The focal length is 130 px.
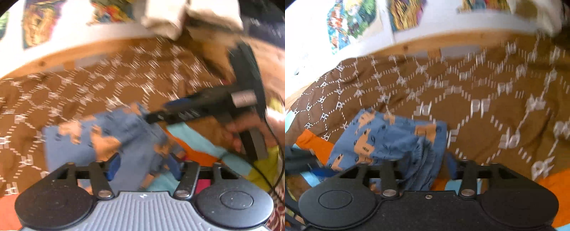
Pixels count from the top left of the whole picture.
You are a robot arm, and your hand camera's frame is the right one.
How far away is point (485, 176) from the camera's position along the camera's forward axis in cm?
7.8

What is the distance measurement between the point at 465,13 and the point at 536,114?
1.478ft

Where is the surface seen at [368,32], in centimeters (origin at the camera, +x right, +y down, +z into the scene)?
(-31.1, -45.8, 50.8)

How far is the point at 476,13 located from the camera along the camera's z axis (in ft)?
1.115

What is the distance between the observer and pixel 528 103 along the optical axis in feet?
0.509

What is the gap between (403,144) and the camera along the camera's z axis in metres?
0.191

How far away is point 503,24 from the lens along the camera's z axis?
1.075ft

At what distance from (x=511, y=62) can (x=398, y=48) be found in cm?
41.1

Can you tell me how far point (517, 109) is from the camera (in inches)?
6.65

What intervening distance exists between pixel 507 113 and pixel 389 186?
18.9 centimetres

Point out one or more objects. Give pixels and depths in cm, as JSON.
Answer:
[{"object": "blanket", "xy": [480, 92], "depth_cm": 22.7}, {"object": "pants", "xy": [384, 138], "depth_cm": 20.9}]

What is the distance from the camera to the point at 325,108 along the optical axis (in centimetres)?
33.3

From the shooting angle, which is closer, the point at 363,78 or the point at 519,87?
the point at 519,87

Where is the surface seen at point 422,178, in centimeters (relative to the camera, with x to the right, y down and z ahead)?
(-0.9, 7.2, 16.0)

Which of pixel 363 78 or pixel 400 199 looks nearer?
pixel 400 199

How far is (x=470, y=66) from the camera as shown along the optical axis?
1.114 ft

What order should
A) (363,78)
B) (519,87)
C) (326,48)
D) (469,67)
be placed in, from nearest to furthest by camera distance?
(519,87), (469,67), (363,78), (326,48)

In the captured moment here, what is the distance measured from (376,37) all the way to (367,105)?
42.4 cm
